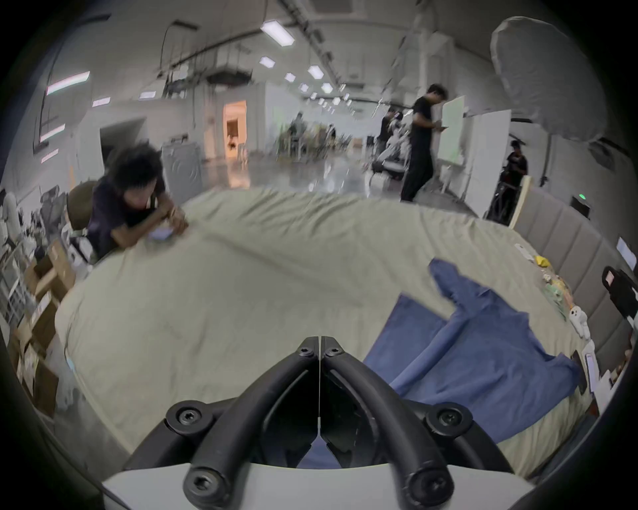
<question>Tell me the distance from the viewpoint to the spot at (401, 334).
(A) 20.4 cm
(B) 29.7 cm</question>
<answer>B</answer>
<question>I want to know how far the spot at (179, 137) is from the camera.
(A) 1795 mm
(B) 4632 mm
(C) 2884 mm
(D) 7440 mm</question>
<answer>B</answer>
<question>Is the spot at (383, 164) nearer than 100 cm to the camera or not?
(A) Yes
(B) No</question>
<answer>B</answer>
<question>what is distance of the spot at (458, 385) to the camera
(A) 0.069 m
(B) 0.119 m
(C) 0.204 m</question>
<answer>C</answer>
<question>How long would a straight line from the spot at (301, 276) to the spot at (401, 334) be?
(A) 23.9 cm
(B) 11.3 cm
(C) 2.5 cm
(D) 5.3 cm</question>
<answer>A</answer>
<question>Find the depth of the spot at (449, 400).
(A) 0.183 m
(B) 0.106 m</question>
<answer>A</answer>
